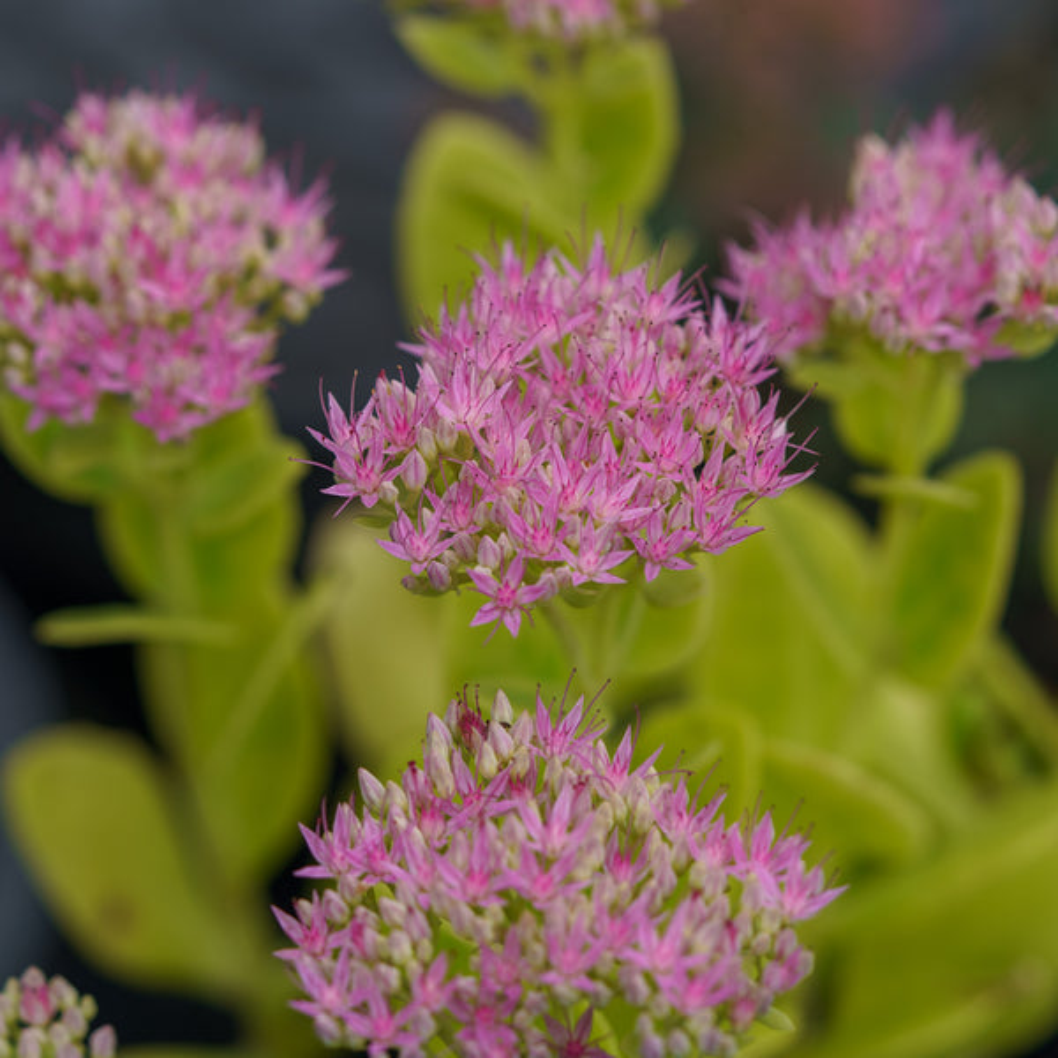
Query: I'd like the real length of the blurred pink flower cluster at (x=542, y=900), please. Report lengths in millimeters. Reply in plain English.
Result: Maybe 70 millimetres.
